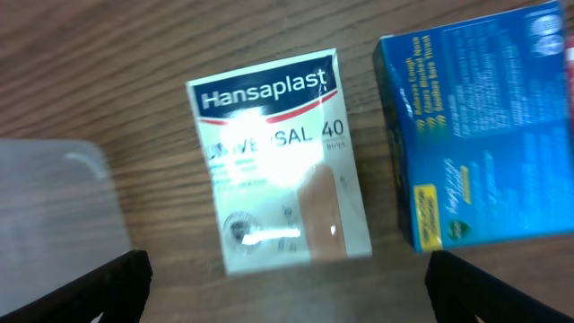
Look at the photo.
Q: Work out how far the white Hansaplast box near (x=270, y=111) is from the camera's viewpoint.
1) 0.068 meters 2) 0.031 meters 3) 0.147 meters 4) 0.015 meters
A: 3)
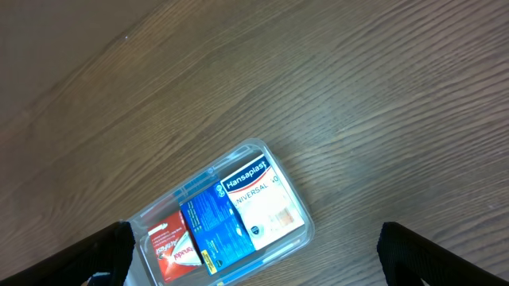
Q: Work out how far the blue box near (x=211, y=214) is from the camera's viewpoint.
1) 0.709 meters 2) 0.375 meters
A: 2)
